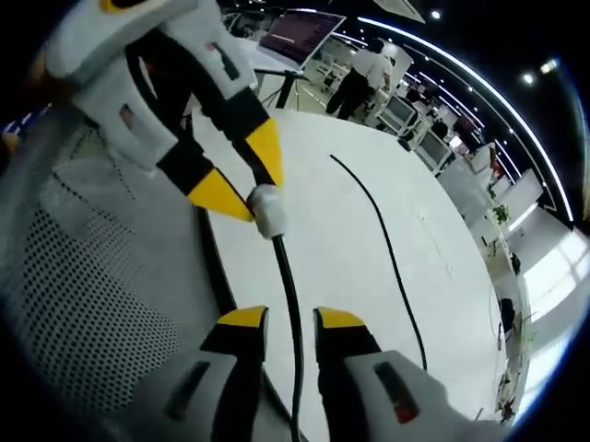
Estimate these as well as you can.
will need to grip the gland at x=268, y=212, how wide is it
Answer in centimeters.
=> about 1.8 centimeters
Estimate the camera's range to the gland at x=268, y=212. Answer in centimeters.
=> about 10.5 centimeters
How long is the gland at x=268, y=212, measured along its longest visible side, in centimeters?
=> about 3.1 centimeters
